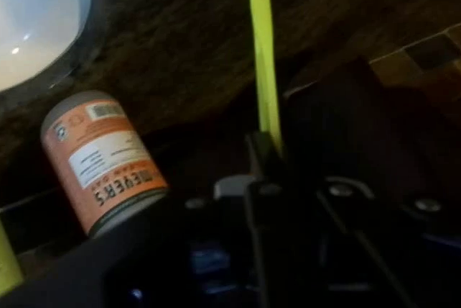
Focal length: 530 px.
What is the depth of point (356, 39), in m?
0.622
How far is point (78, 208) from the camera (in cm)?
37.5
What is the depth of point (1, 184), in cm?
45.6
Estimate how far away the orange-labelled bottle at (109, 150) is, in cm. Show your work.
Real size ≈ 6.6 cm
Edge pixels: (59, 180), (137, 134)
Size in the image = √((137 - 59)² + (180 - 134)²) = 91 px
Distance from the camera = focal length · real size / size in the image = 530 · 6.6 / 91 = 38.4 cm
